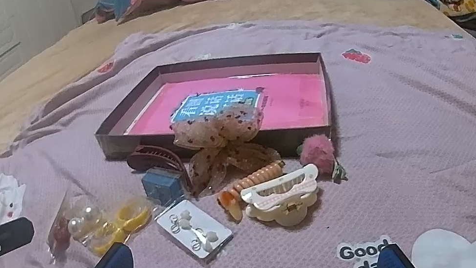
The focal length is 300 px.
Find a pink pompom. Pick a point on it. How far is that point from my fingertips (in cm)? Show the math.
Where the fingertips would meet: at (258, 246), depth ≈ 12.9 cm
Pink pompom: at (316, 149), depth ≈ 31.5 cm
Ahead = object depth − fingertip depth = 31.5 − 12.9 = 18.6 cm
Right of the fingertips ≈ 6.3 cm
Down from the fingertips ≈ -5.1 cm
Straight-line distance = √(ahead² + right² + down²) = √(18.6² + 6.3² + (-5.1)²) = 20.3 cm
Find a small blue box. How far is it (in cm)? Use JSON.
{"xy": [161, 183], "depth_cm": 31.5}
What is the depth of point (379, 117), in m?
0.382
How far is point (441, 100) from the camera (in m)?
0.390
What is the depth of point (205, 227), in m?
0.290
